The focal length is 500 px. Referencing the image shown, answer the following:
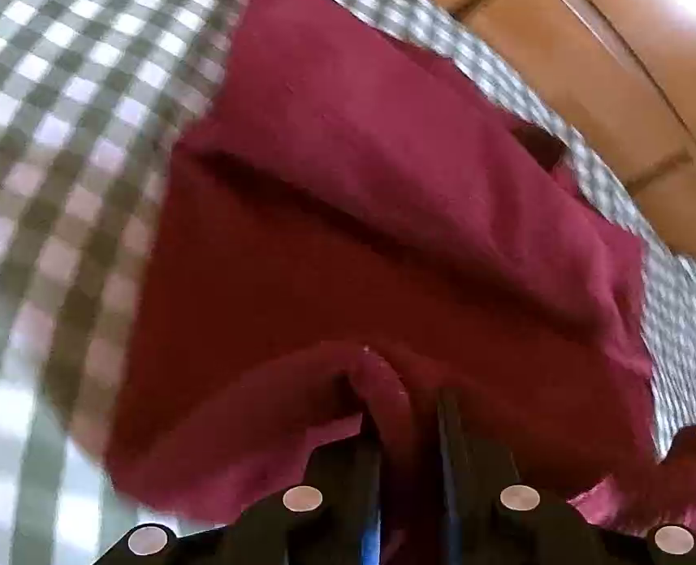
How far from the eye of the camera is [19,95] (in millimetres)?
172

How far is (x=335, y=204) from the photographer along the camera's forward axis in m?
0.247

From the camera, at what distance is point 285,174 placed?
233mm

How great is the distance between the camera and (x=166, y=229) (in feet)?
0.634

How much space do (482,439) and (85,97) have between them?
0.690ft

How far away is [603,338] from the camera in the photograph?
0.353 metres

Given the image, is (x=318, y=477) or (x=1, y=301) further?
(x=1, y=301)

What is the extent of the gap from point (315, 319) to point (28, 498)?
0.137 m

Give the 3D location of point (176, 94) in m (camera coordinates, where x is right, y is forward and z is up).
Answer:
(-0.087, 0.225, 0.092)

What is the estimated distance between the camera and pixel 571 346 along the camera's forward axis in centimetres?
33.2

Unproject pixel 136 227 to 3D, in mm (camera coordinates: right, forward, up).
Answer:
(-85, 187, 22)

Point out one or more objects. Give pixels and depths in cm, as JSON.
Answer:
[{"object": "dark red garment", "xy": [377, 191], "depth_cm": 25.9}]

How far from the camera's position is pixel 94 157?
0.610ft

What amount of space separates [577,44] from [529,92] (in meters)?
0.090

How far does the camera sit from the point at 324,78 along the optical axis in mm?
265

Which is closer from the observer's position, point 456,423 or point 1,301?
point 456,423

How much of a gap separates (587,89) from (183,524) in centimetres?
62.4
